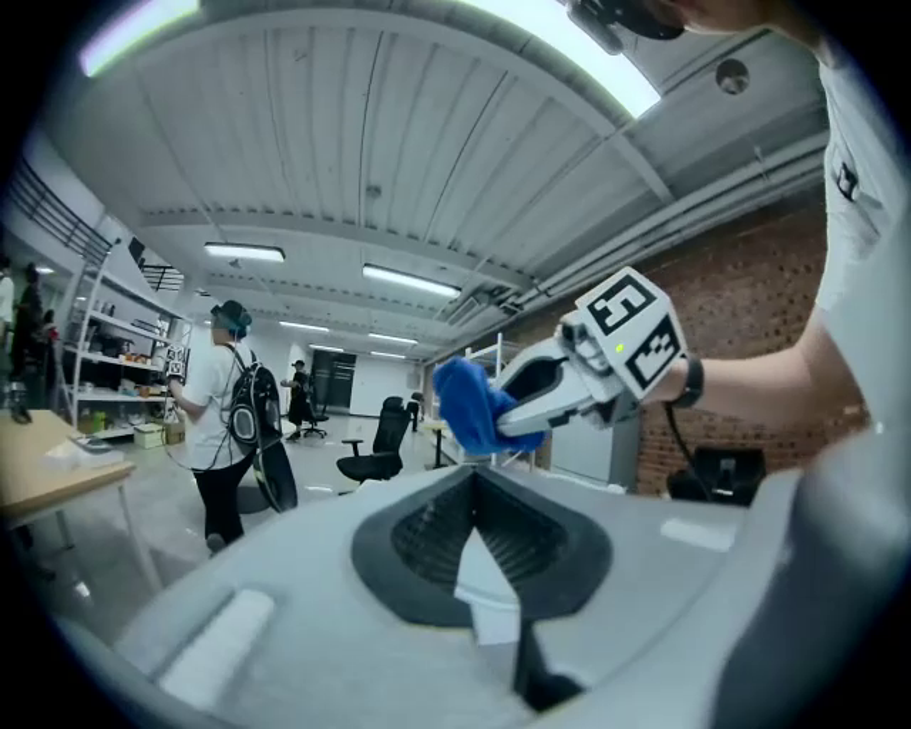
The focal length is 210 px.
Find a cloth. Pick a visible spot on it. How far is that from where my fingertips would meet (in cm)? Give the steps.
Where the fingertips would meet: at (480, 458), depth ≈ 11.0 cm
Cloth: at (466, 405), depth ≈ 18.1 cm
Ahead = object depth - fingertip depth = 18.1 - 11.0 = 7.1 cm
Right of the fingertips ≈ -0.8 cm
Down from the fingertips ≈ -1.4 cm
Straight-line distance = √(ahead² + right² + down²) = √(7.1² + (-0.8)² + (-1.4)²) = 7.3 cm
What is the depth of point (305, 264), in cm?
248.9
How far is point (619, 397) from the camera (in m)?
0.15
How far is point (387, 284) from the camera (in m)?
3.09
